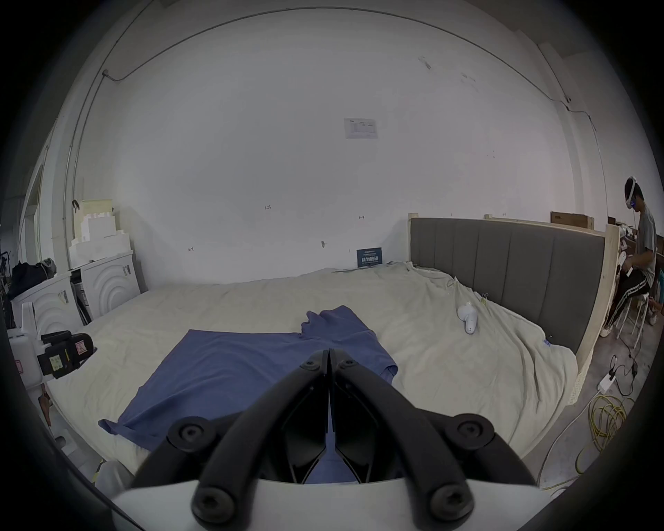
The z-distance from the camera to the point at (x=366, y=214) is 1262 mm.
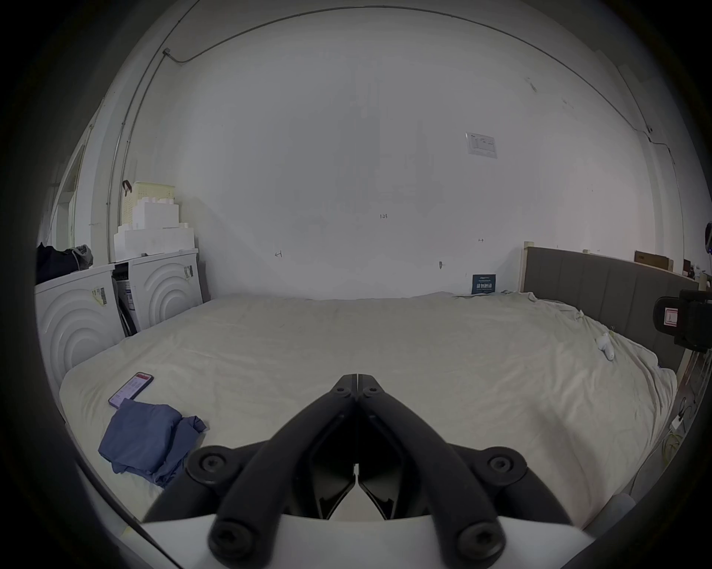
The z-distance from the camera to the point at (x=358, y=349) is 596 mm.
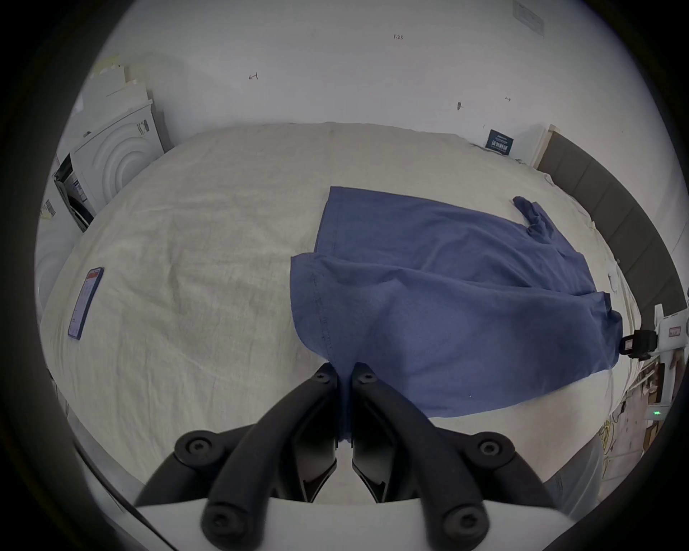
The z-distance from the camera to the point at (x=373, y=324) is 180 mm.
